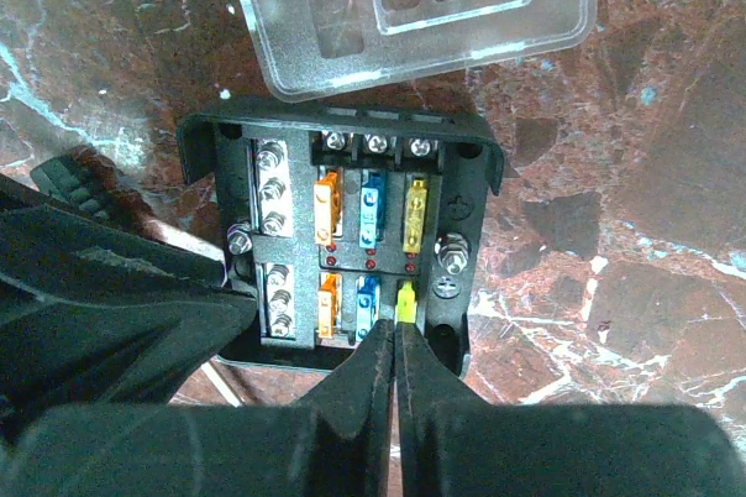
Input: From the fingertips, how far forward (along the gripper axis) is the yellow fuse at (404, 301)? Use centimeters. Round it.
Output: 1
Input: is it lined up with the yellow fuse at (404, 301) within 2 cm or not
Answer yes or no.
Output: Yes
Input: Estimate how much forward motion is left before the fingertips draw even with the fuse box at (360, 254). Use centimeters. Round it.
Output: 2
